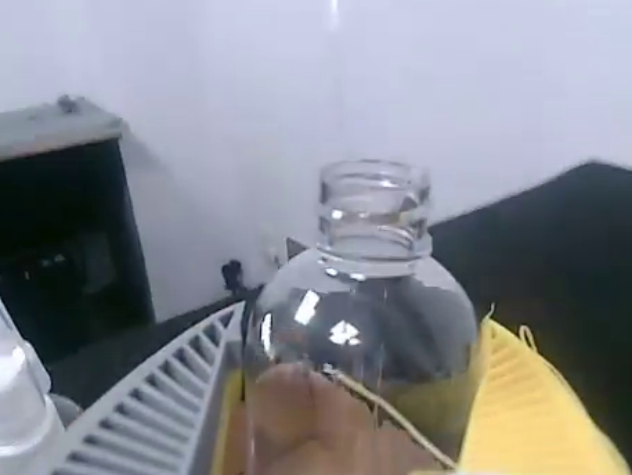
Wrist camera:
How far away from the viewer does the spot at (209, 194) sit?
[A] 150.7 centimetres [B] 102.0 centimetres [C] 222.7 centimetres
[A]
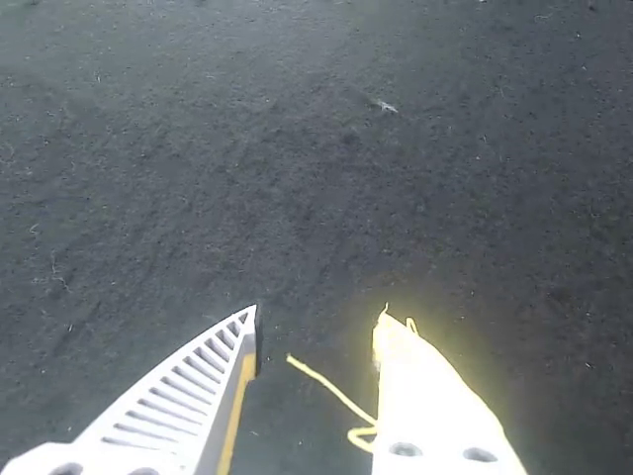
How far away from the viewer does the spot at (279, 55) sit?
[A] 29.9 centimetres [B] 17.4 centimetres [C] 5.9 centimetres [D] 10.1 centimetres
[A]
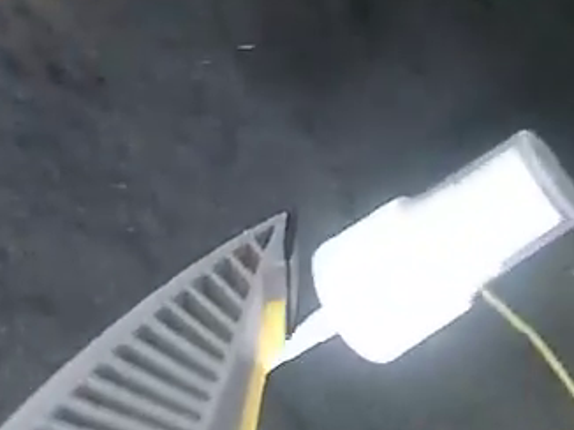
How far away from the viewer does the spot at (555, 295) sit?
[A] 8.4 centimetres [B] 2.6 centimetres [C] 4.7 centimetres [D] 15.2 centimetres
[D]
